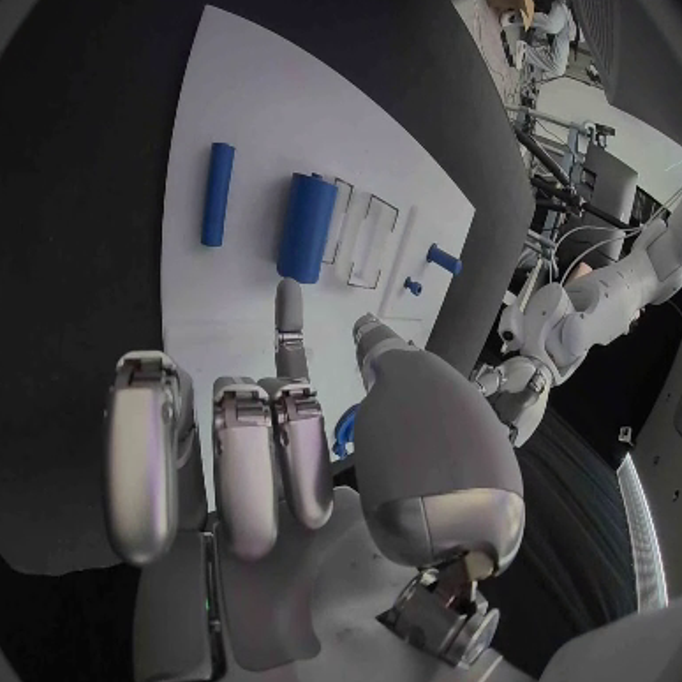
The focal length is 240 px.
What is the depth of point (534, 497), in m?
1.017
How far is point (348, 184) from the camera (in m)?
0.168
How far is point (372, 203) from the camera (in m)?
0.180
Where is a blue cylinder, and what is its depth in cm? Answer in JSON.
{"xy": [309, 208], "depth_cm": 14.4}
